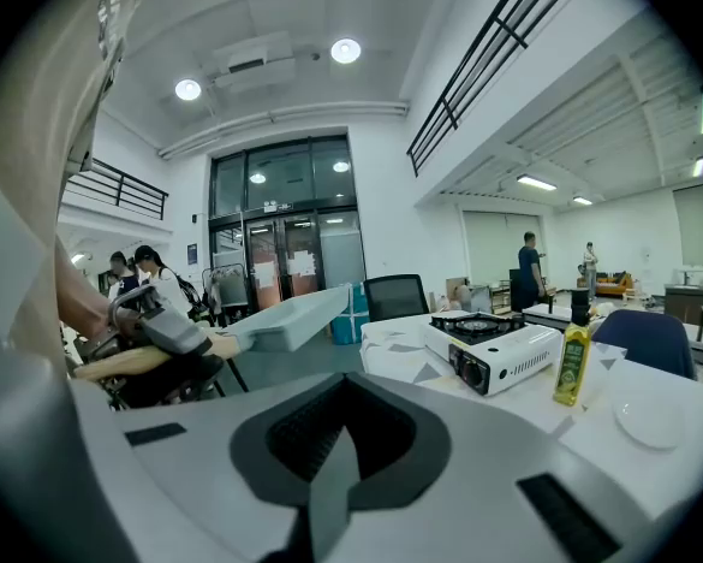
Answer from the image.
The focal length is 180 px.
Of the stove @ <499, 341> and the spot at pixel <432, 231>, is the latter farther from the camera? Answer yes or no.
Yes
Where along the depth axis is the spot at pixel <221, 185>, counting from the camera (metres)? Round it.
Measured from the camera, the spot at pixel <221, 185> is 2.80 metres away.
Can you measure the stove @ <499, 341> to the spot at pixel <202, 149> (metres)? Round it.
The distance of the stove @ <499, 341> from the spot at pixel <202, 149> is about 4.60 metres.
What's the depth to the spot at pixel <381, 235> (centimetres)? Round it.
Relative to the camera, the spot at pixel <381, 235> sits at a depth of 279 centimetres.
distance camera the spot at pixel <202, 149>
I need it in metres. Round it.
The spot at pixel <202, 149> has a depth from the camera of 2.43 metres.
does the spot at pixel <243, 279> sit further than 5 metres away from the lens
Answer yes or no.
No
